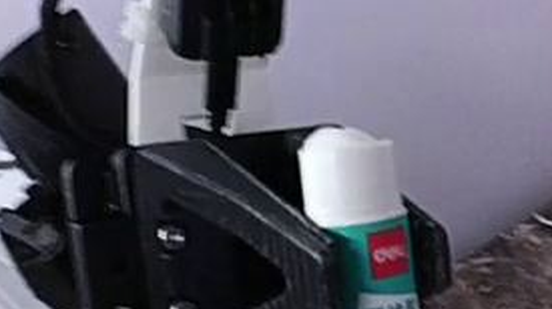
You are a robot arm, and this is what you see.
> What's the depth of the small white cap at <348, 167> in this frame?
(A) 0.089 m (B) 0.142 m (C) 0.361 m (D) 0.227 m
(B)
> How broad is the small white cap at <348, 167>?
(A) 0.091 m (B) 0.020 m (C) 0.010 m (D) 0.043 m
(B)
